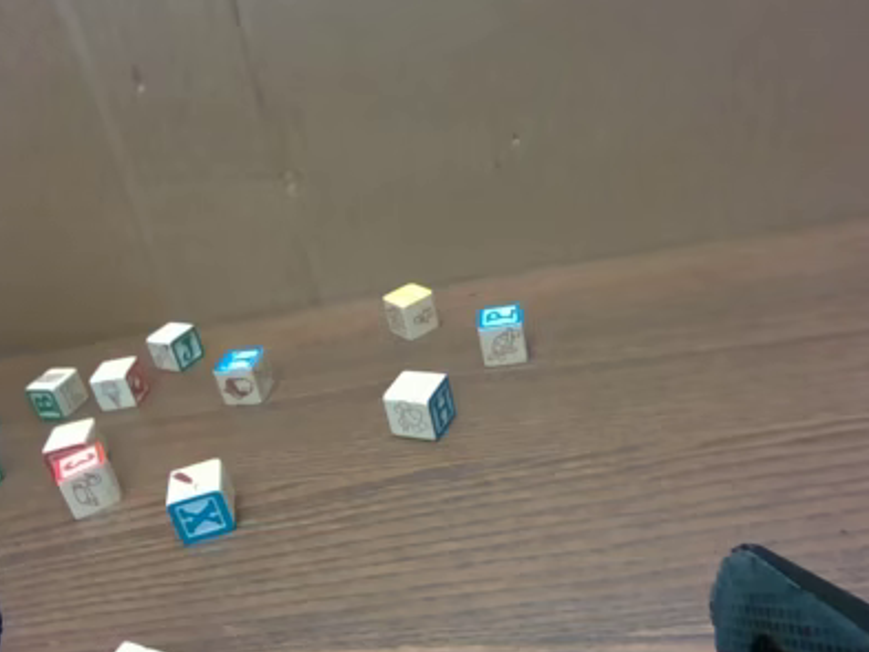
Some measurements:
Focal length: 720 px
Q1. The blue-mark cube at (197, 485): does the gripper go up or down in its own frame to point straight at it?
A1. Down

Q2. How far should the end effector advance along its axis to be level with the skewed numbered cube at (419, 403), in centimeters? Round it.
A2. 29 cm

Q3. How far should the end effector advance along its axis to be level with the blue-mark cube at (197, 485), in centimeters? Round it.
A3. 25 cm

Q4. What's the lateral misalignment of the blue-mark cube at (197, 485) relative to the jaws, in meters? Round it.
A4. Left: 0.10 m

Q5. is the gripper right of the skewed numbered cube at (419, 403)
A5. No

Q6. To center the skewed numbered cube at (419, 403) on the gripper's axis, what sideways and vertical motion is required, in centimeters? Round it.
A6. Right: 3 cm and down: 15 cm

